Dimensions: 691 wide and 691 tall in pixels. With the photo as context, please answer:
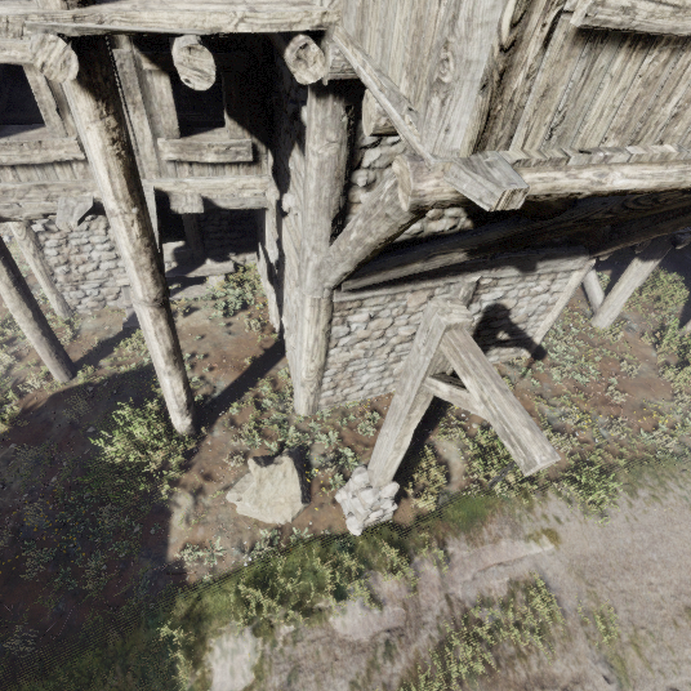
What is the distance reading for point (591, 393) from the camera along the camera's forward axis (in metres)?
8.72

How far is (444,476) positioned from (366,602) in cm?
242

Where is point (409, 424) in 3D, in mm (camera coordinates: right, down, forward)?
(728, 914, 4660)

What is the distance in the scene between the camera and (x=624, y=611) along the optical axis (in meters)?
5.97

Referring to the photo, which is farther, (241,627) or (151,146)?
(151,146)

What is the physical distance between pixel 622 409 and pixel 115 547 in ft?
32.6

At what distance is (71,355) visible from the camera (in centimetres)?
971

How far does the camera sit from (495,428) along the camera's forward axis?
3054 millimetres

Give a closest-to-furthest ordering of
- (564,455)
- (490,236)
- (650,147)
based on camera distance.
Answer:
(650,147) < (490,236) < (564,455)

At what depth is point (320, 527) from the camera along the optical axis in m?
6.84

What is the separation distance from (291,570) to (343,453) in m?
2.20

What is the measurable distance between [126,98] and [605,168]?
19.6 feet

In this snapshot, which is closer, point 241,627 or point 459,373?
point 459,373

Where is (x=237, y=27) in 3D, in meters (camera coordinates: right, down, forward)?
(-0.87, -2.57, 3.48)

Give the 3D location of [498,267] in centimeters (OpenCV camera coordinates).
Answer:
(244, -123, 664)

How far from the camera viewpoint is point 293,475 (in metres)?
7.12

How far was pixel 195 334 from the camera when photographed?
32.3 ft

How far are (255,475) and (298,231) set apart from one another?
401 cm

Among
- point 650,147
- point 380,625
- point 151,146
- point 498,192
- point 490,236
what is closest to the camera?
point 498,192

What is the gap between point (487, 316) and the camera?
7628 millimetres

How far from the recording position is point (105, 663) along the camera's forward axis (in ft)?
18.3

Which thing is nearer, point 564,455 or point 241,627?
point 241,627

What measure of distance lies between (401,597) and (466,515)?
1748 mm
